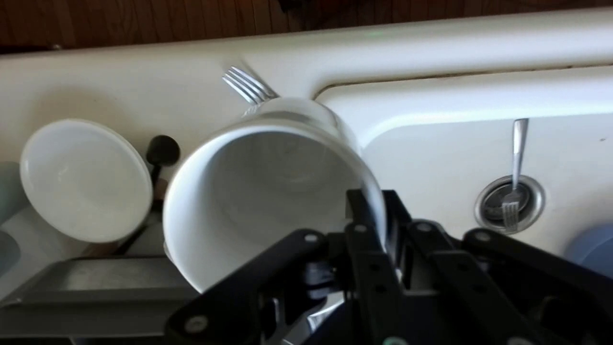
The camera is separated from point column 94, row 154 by 0.376 meters.
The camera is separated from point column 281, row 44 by 0.345 meters.
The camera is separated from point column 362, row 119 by 0.352 meters.
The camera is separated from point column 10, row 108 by 0.385 meters.
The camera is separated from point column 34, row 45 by 1.260 meters.
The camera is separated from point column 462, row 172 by 0.579 meters.
